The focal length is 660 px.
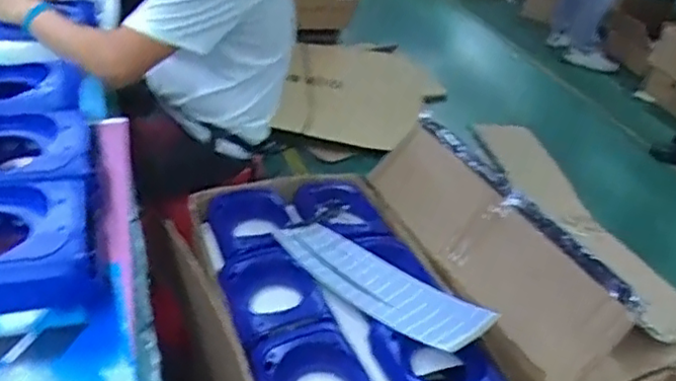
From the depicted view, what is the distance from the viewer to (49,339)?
73.8 cm

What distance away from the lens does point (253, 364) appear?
1031mm

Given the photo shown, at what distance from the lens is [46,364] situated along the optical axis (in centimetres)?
72.7

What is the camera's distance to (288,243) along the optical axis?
1.221 meters

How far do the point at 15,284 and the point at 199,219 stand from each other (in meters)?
0.571

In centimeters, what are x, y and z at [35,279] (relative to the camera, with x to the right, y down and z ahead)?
(-32.6, 9.6, 71.2)

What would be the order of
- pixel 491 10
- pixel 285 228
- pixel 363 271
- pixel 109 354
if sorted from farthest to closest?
pixel 491 10
pixel 285 228
pixel 363 271
pixel 109 354

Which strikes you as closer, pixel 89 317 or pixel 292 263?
pixel 89 317

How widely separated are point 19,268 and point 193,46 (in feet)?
1.712

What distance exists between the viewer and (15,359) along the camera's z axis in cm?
70.7

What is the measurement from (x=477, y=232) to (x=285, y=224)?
37.6 cm

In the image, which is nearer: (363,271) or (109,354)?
(109,354)

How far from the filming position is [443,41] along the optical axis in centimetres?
268.7

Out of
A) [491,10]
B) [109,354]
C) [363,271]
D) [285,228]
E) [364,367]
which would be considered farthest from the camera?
[491,10]

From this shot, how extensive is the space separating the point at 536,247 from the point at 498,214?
0.110 meters

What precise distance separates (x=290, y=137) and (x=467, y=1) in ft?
3.445

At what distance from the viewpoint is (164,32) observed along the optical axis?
1.098 meters

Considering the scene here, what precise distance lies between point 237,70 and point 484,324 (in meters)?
0.653

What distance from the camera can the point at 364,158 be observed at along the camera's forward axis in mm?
2059

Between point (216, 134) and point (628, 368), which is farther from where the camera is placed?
point (216, 134)

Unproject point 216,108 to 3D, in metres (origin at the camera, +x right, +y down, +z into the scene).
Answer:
(-0.231, -0.155, 1.251)

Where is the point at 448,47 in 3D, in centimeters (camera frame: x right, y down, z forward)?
(45.6, -58.9, 271.0)

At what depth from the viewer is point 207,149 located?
1351mm
